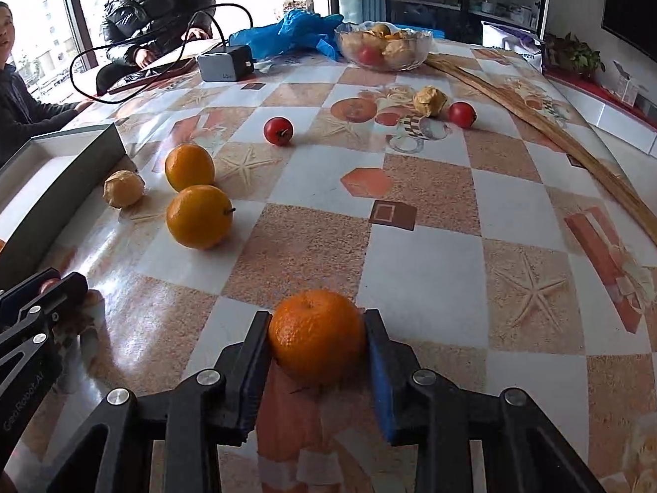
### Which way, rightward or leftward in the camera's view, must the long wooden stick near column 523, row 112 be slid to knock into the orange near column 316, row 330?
Leftward.

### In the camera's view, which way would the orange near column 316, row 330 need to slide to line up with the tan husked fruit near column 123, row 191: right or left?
Left.

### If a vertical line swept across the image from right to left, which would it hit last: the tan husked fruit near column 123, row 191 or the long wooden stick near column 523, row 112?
The tan husked fruit.

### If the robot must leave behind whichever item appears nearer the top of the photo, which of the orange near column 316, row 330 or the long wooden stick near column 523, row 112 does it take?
The orange.

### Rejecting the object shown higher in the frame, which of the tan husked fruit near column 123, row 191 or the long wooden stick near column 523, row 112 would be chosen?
The tan husked fruit.

